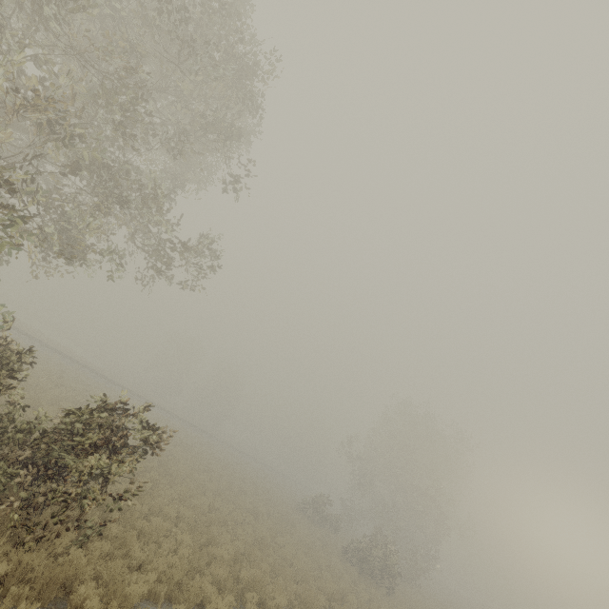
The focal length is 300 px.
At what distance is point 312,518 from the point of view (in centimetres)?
3216

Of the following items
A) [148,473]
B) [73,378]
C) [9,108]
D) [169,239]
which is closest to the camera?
[9,108]

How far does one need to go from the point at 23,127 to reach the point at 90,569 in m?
13.9

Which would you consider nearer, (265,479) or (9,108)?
(9,108)

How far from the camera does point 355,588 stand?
1756 cm

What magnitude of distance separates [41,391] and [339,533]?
32383 mm

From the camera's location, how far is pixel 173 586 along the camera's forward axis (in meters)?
8.77

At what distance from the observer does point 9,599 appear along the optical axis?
199 inches

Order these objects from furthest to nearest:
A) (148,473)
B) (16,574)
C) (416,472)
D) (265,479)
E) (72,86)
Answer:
(265,479) → (416,472) → (148,473) → (72,86) → (16,574)

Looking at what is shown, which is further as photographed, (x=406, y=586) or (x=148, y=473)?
(x=406, y=586)

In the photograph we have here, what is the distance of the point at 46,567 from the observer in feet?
21.3

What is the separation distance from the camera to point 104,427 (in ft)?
25.7

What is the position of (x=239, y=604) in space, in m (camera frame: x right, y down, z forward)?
(-2.07, 9.55, 9.69)

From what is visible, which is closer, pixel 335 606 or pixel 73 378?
pixel 335 606

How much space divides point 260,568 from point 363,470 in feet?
99.4

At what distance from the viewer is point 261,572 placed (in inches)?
460

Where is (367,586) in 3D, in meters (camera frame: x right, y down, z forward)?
(4.19, 18.66, 20.14)

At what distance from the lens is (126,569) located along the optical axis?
7.54m
